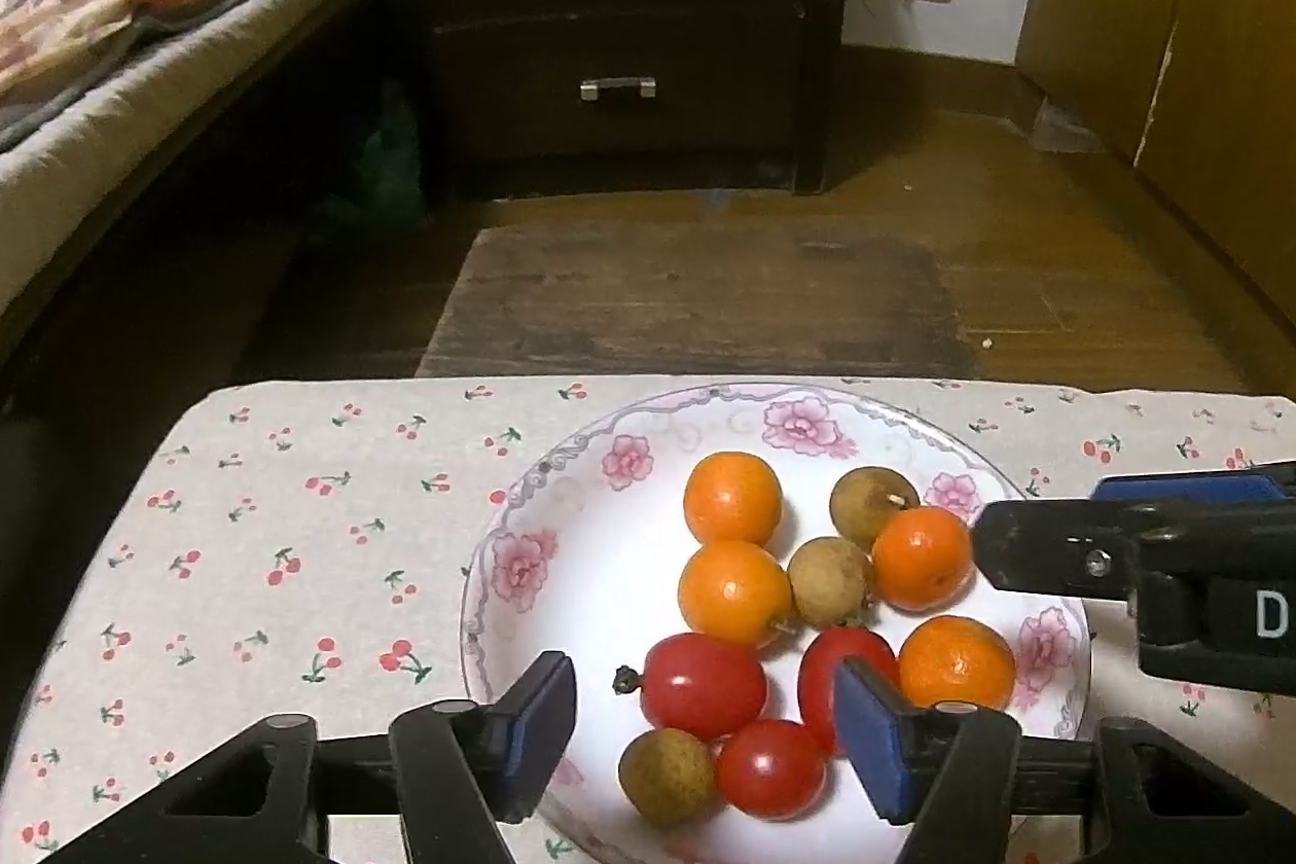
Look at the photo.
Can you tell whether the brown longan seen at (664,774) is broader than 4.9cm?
No
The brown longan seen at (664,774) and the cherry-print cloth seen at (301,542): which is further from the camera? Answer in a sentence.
Of the brown longan seen at (664,774) and the cherry-print cloth seen at (301,542), the more distant from the viewpoint is the cherry-print cloth.
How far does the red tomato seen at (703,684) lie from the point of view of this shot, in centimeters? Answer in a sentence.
Relative to the camera, the red tomato seen at (703,684) sits at a depth of 19.9cm.
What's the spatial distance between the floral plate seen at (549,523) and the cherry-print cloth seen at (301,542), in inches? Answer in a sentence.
In the real scene, the floral plate seen at (549,523) and the cherry-print cloth seen at (301,542) are separated by 4.1in, point to point.
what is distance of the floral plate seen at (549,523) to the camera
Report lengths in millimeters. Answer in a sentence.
From where the picture was taken, the floral plate seen at (549,523) is about 246mm away.
